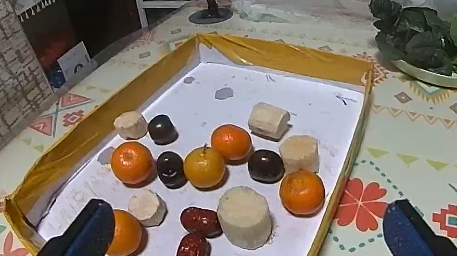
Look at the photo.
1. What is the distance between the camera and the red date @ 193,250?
192 mm
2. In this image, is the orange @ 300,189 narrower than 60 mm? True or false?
True
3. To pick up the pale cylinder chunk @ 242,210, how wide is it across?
32 mm
